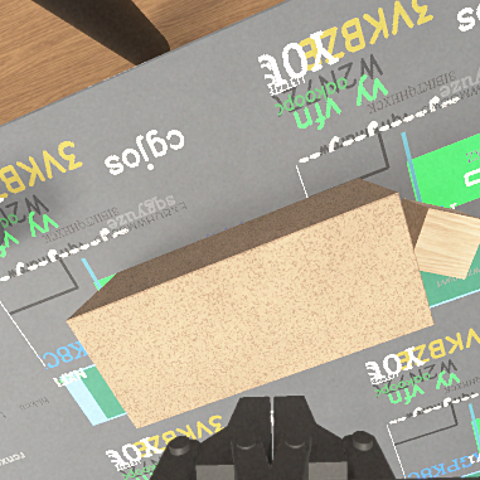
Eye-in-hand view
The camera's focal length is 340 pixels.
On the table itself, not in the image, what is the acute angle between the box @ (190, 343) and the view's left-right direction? 23 deg
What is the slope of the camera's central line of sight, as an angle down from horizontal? 74 deg
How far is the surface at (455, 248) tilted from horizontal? 0 deg
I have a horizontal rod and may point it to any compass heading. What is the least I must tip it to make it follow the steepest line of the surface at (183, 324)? 0 deg
